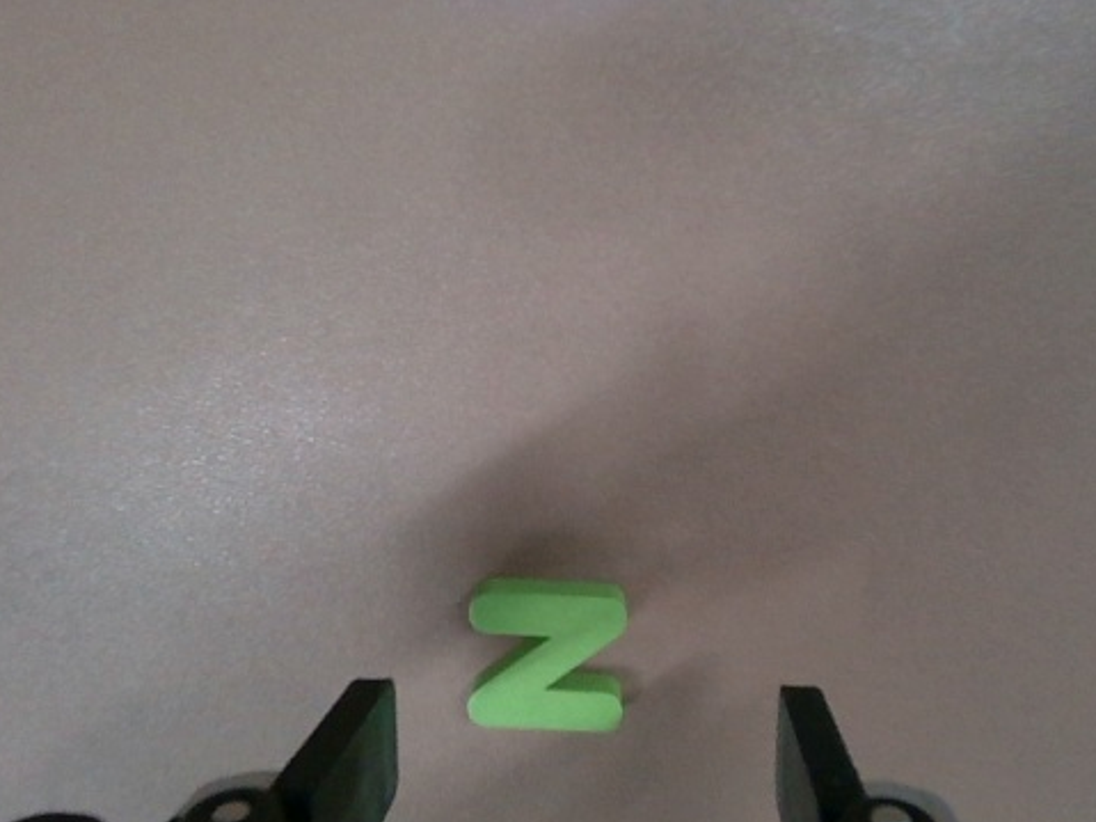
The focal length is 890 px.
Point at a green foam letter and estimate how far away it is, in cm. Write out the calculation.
Location: (534, 688)
Edge pixels: (542, 729), (549, 583)
Size in pixels = sqrt((549 - 542)**2 + (729 - 583)**2) = 146 px
Real size ~ 3.1 cm
Depth = focal length * real size / size in pixels = 890 * 3.1 / 146 = 18.9 cm
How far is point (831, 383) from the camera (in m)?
0.18
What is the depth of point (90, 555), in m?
0.18
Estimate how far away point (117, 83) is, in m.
0.17
